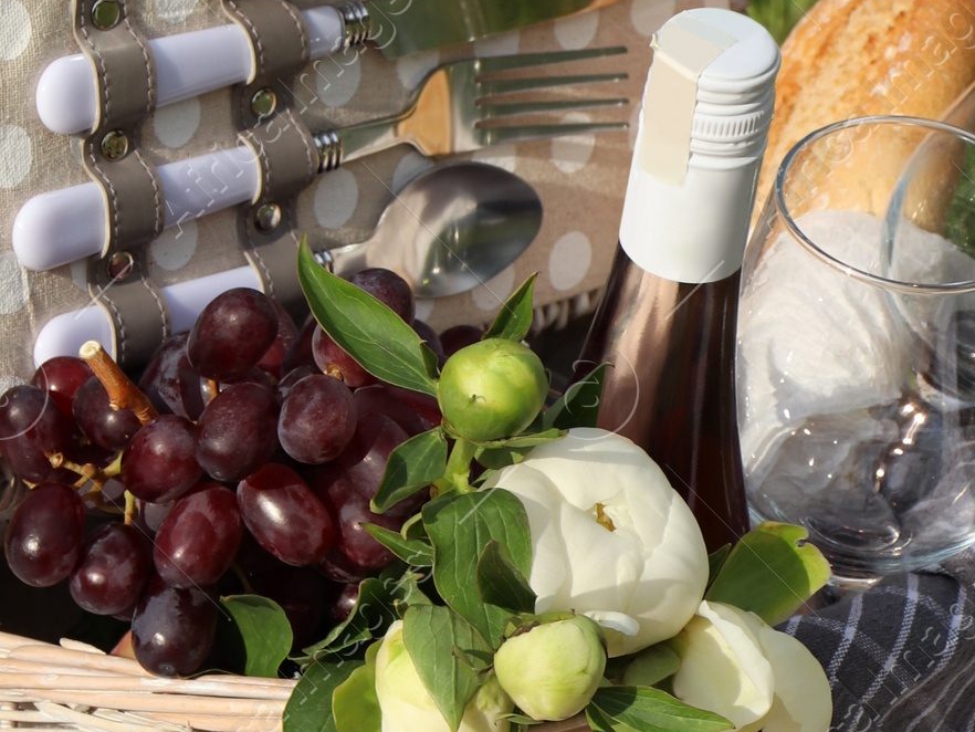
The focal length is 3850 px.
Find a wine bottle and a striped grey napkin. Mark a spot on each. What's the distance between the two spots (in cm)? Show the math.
Wine bottle: at (685, 262), depth ~ 109.7 cm
Striped grey napkin: at (972, 706), depth ~ 123.1 cm
Difference in the image plane ~ 15.2 cm
Depth difference = 123.1 - 109.7 = 13.4 cm
Distance = sqrt(difference in the image plane**2 + depth difference**2) = sqrt(15.2**2 + 13.4**2) = 20.3 cm
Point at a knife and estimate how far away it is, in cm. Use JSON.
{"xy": [377, 25], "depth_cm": 125.9}
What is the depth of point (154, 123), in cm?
120.0
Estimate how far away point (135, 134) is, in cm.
119.8
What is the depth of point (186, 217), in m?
1.210
